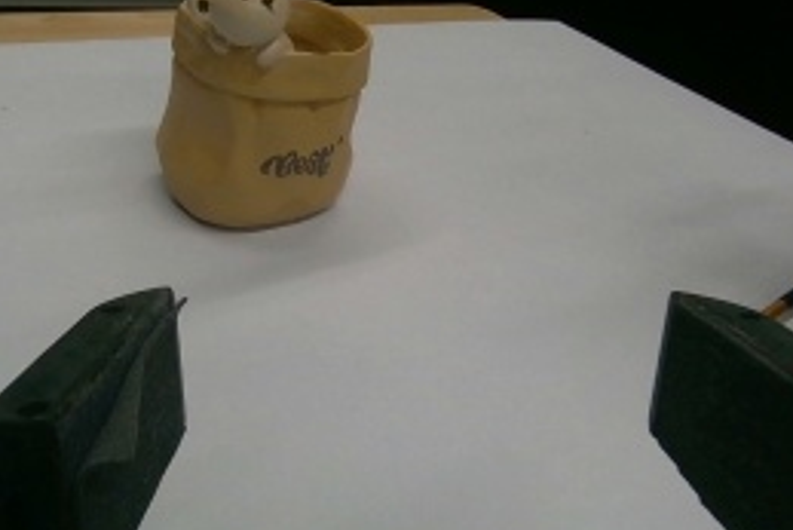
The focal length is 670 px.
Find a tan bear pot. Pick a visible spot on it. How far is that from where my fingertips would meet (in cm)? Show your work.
Where the fingertips would meet: at (409, 345), depth: about 11.4 cm
Tan bear pot: at (255, 130), depth: about 25.3 cm
Forward = object depth - fingertip depth = 25.3 - 11.4 = 13.9 cm
Right of the fingertips: about -4.7 cm
Down from the fingertips: about -7.2 cm
Total distance = sqrt(forward^2 + right^2 + down^2) = sqrt(13.9^2 + (-4.7)^2 + (-7.2)^2) = 16.3 cm
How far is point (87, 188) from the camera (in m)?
0.284
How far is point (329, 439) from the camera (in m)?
0.208
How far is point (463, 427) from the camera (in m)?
0.225
